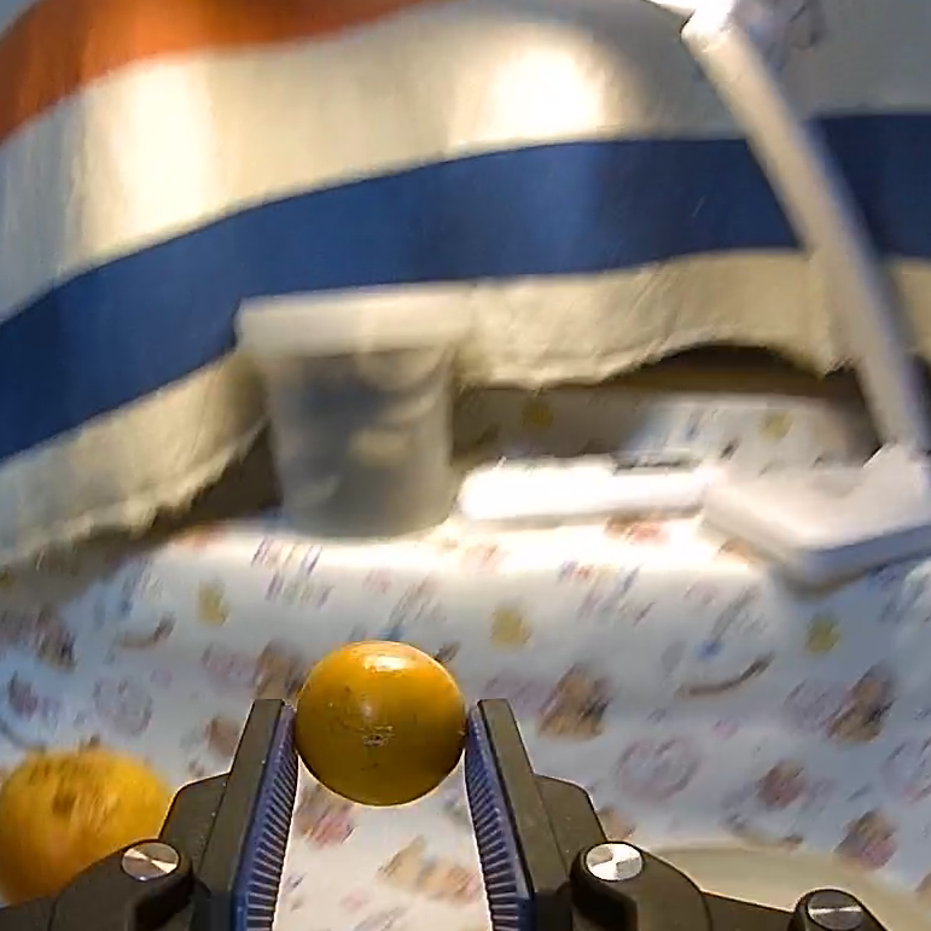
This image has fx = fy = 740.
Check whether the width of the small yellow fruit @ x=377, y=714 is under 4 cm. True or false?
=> True
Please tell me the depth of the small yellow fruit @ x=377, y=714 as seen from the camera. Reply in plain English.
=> Estimated at 11.1 cm.
